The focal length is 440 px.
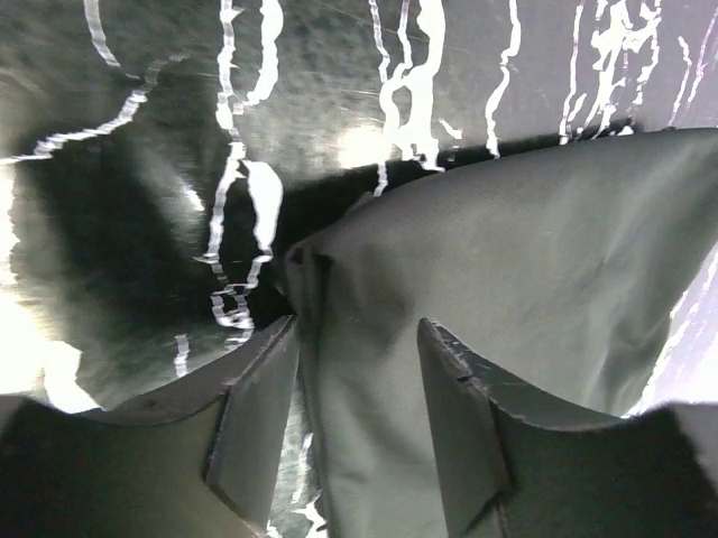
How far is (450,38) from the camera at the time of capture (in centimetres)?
14.0

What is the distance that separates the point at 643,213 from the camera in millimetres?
216

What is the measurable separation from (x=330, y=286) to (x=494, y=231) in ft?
0.225

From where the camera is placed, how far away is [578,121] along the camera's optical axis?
0.189m

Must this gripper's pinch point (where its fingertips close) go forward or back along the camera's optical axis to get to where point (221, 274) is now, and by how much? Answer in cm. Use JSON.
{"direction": "back", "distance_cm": 1.8}

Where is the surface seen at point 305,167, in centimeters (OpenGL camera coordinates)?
(-1.7, 3.2, -13.2)

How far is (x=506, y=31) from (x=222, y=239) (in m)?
0.120

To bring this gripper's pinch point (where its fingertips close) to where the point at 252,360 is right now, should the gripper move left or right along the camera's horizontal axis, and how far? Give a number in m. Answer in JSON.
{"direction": "left", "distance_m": 0.023}

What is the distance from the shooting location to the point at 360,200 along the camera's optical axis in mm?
146

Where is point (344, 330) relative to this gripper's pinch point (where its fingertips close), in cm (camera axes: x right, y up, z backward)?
(-0.4, -0.1, -0.4)

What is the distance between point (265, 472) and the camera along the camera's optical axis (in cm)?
10.7

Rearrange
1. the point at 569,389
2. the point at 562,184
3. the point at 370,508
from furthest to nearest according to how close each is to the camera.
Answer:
the point at 569,389
the point at 370,508
the point at 562,184

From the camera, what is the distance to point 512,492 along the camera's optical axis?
6.1 centimetres

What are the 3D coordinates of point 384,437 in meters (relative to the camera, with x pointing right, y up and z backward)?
(0.010, -0.068, -0.180)

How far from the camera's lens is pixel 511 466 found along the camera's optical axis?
0.192 feet

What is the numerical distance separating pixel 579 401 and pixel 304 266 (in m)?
0.196

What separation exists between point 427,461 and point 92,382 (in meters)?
0.140

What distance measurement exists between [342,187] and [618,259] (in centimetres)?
15.9

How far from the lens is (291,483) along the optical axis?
0.605 feet

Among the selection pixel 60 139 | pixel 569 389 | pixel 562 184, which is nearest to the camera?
pixel 60 139

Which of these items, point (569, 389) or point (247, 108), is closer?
point (247, 108)

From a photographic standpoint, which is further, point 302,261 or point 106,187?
point 302,261

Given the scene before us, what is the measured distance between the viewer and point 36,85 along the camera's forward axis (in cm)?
9.3

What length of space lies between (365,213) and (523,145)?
8.0cm

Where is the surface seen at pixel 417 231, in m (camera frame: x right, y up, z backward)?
(0.020, 0.014, -0.150)

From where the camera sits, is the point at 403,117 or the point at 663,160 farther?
the point at 663,160

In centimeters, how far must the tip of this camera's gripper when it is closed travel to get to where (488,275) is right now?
6.3
